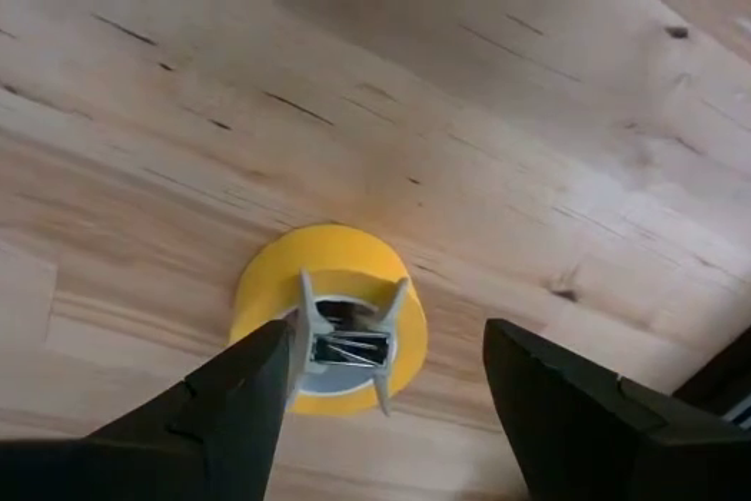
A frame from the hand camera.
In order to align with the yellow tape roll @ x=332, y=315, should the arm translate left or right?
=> Left
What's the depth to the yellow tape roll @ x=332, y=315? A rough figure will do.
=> 13 cm
